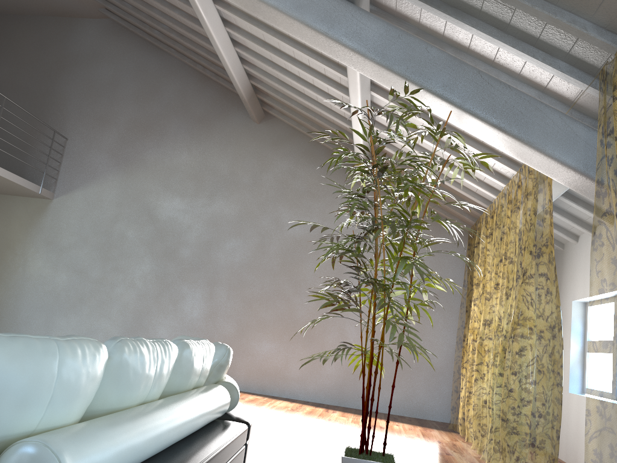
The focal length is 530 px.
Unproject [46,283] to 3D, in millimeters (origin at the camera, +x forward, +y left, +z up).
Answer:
(8372, 4102, -817)

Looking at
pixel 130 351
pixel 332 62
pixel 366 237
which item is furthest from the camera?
pixel 332 62

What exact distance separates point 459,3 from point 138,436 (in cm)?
335

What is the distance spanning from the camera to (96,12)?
912cm

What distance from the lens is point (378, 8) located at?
4123 millimetres

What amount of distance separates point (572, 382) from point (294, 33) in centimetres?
438

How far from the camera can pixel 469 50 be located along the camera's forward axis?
391cm

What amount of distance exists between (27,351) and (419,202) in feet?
8.65

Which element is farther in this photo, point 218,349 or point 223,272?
point 223,272

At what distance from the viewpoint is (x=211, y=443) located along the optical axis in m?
1.62

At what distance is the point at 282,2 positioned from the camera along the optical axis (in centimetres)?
379

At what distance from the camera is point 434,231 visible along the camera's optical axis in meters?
7.84

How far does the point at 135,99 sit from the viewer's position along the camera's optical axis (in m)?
8.88

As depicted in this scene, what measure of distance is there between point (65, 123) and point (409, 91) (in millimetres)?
7132

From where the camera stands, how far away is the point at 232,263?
809 cm

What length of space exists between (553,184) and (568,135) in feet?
3.62

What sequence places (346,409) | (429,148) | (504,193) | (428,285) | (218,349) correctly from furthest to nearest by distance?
(504,193) > (346,409) > (429,148) > (428,285) > (218,349)

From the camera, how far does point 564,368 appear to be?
5.66 meters

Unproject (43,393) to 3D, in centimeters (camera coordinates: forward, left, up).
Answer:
(92, 46, -28)

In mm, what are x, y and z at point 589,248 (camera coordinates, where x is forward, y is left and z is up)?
(5319, -2798, -165)

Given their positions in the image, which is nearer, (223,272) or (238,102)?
(223,272)

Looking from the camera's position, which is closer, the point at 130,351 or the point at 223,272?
the point at 130,351

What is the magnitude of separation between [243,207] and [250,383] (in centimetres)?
263
